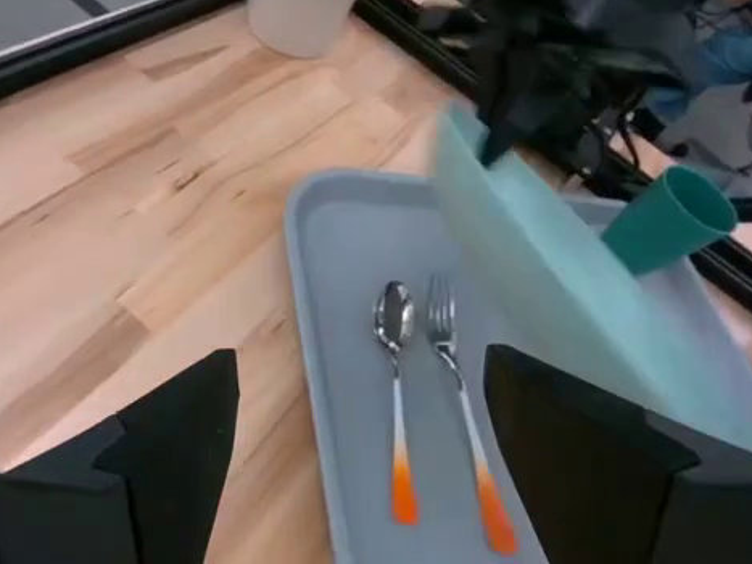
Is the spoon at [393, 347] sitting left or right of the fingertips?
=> right
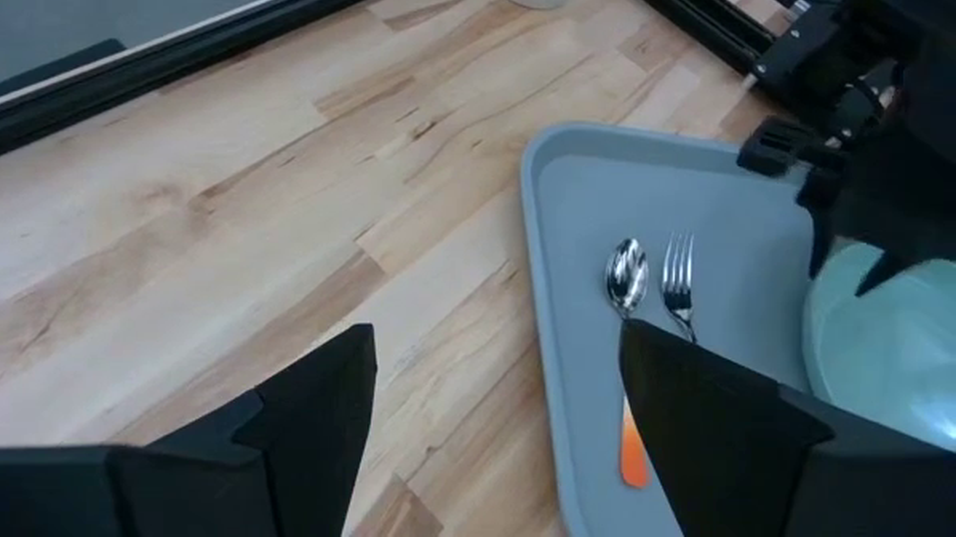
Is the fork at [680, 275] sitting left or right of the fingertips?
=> right
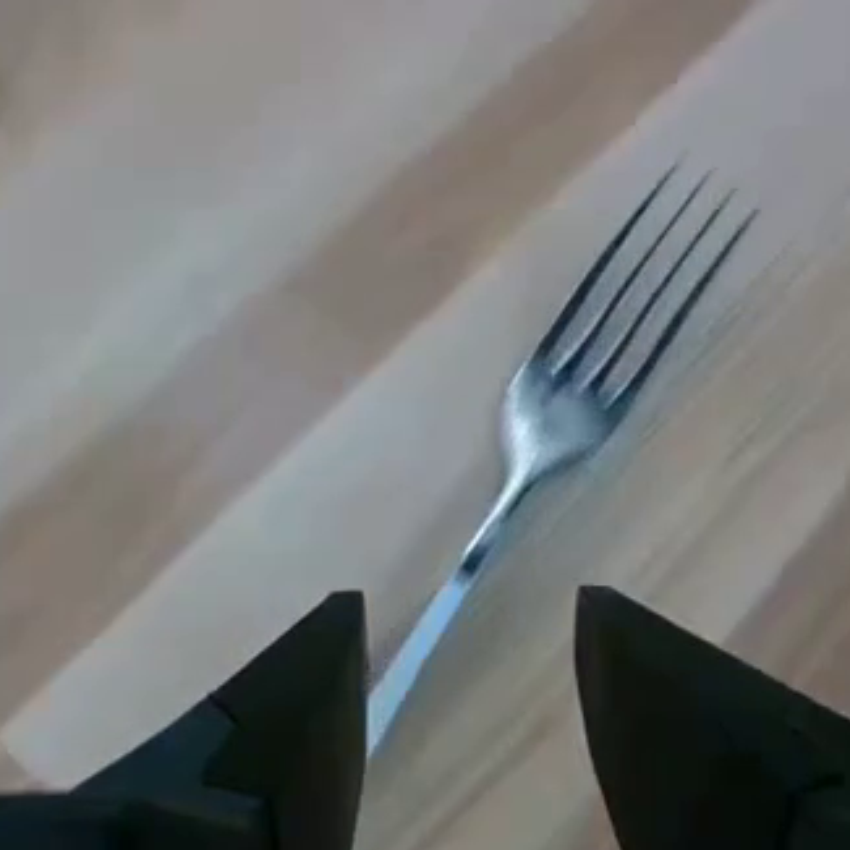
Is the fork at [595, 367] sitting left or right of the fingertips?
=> right
